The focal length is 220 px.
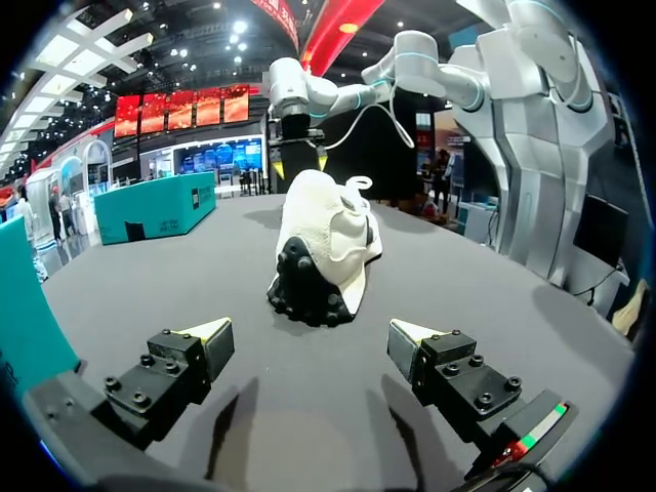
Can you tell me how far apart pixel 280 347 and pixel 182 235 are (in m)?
0.421

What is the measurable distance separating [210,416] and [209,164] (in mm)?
6793

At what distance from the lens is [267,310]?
0.203 m

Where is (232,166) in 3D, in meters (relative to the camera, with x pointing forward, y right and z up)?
(5.691, -2.586, 2.301)

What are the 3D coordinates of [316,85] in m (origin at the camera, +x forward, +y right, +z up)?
(0.500, -0.013, 0.458)

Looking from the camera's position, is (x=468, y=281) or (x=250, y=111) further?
(x=250, y=111)

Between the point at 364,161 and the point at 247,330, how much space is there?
8.916 ft

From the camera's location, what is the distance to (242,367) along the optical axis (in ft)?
0.435

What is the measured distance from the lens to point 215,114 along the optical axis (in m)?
5.102

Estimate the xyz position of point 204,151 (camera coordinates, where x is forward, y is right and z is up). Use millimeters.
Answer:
(5377, -3465, 2807)

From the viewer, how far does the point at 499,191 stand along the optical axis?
0.564 m

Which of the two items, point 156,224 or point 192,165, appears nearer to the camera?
point 156,224

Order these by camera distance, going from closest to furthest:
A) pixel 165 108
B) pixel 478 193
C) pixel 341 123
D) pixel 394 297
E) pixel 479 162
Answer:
pixel 394 297
pixel 479 162
pixel 478 193
pixel 341 123
pixel 165 108

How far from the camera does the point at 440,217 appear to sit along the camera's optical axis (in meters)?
3.532

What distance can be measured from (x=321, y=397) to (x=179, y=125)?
7.423 m

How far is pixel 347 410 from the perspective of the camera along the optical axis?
102 millimetres

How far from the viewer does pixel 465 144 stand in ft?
3.380

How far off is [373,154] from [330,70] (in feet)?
13.796

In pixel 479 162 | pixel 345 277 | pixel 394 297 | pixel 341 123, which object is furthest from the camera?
pixel 341 123

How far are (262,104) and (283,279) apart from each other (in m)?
7.002

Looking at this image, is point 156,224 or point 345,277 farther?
point 156,224

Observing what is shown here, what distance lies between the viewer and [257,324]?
0.181 meters

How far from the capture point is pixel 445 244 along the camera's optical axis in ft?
1.222
